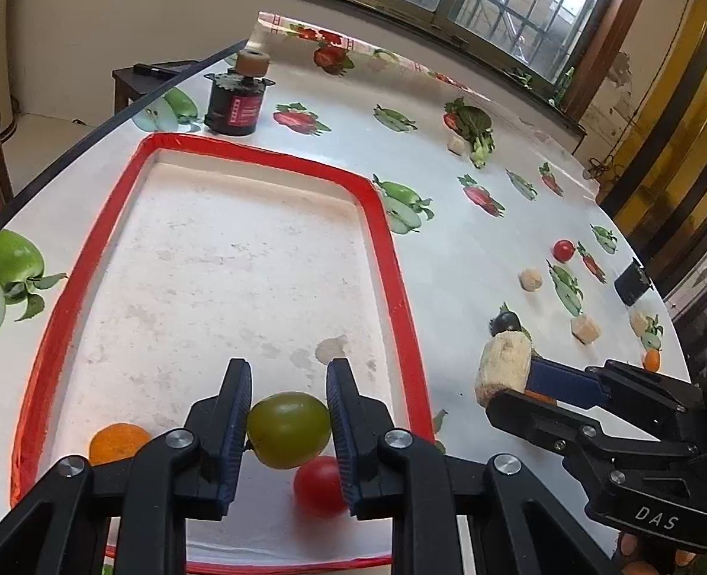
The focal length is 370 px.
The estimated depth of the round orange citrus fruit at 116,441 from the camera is 5 in.
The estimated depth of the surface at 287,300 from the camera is 9 in.
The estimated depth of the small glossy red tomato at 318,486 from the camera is 6 in.
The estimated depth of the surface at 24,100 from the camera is 46 in.
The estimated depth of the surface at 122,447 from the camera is 5 in.
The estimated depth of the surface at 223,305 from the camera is 9 in.
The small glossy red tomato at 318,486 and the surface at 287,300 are 5 in apart.
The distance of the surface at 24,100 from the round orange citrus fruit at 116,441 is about 87 in.
